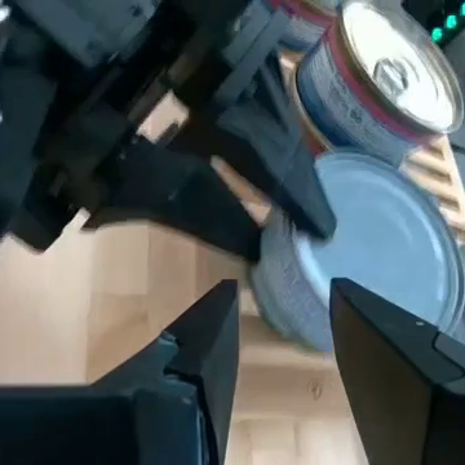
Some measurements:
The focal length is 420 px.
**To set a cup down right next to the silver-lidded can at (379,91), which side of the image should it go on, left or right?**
right

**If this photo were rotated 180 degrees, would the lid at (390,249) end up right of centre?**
no

